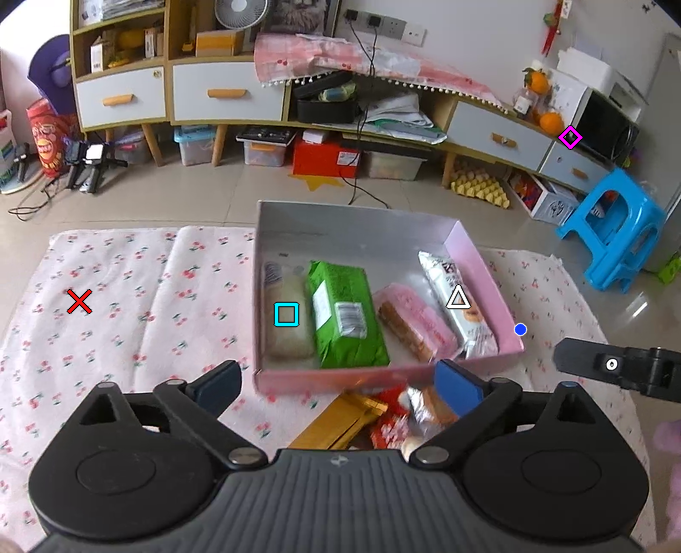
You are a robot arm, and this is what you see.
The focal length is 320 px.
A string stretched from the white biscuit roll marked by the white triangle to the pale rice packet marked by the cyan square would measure 17.9 centimetres.
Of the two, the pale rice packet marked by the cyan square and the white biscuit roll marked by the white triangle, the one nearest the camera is the pale rice packet.
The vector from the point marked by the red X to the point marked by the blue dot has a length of 51.1 centimetres.
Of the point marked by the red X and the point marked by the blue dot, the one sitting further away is the point marked by the blue dot.
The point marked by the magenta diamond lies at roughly 88.2 centimetres from the camera.
